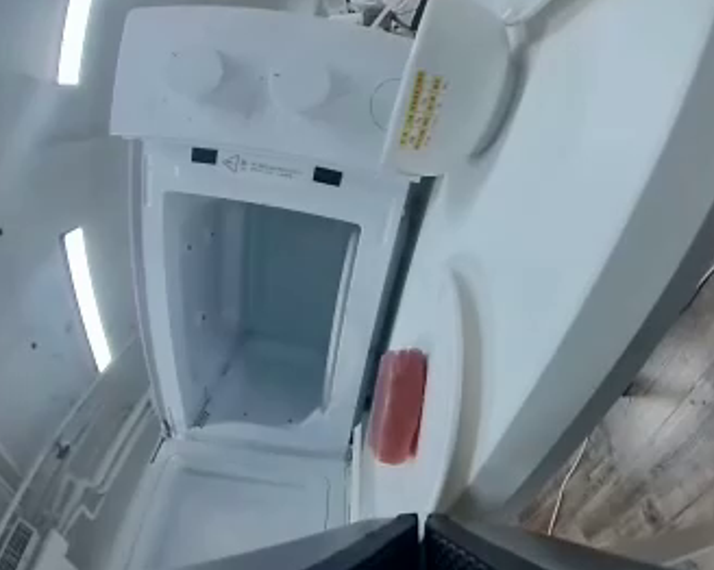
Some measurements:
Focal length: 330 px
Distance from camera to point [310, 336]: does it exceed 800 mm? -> no
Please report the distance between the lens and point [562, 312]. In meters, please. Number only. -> 0.067
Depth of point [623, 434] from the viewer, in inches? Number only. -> 25.4
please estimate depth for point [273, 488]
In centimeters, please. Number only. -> 33.3
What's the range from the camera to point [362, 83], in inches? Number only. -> 8.3
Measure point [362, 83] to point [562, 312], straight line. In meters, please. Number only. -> 0.205
